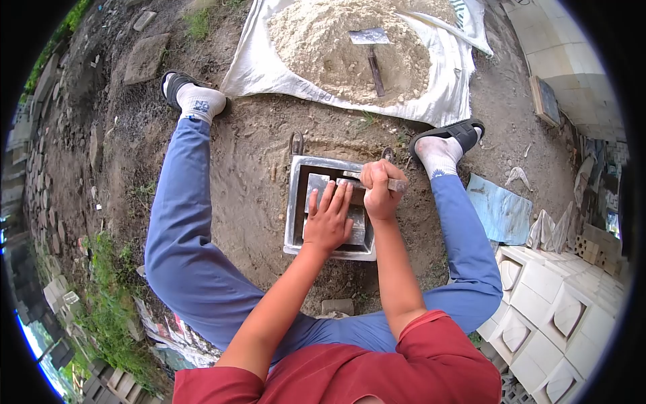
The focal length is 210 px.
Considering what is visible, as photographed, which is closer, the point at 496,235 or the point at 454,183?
the point at 454,183

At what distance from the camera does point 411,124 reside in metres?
0.580

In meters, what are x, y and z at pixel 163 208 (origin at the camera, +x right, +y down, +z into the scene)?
(-0.296, 0.000, 0.315)

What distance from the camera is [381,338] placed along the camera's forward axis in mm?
430

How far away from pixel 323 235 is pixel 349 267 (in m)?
0.259

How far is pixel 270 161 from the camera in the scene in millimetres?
590

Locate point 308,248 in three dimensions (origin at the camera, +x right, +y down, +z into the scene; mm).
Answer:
(-23, 89, 464)

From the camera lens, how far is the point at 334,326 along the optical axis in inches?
18.02

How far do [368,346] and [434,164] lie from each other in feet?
1.673

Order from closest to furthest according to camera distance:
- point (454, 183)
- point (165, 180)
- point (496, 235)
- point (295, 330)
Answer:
point (165, 180)
point (295, 330)
point (454, 183)
point (496, 235)

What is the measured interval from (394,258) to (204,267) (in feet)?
1.152

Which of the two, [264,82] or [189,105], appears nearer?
[189,105]

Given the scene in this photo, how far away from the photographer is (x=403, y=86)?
0.519 meters

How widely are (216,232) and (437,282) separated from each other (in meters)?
0.863

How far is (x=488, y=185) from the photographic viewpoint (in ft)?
2.055

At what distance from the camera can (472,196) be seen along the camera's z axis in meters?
0.641

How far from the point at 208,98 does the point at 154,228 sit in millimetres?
376

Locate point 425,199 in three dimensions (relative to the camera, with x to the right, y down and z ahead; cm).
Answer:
(36.3, -3.1, 63.8)

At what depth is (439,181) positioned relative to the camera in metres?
0.508

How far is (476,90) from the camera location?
54.8 cm

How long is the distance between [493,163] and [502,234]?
1.049ft

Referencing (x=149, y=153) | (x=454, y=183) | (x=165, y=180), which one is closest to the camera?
(x=165, y=180)

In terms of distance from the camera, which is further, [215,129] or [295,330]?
[215,129]
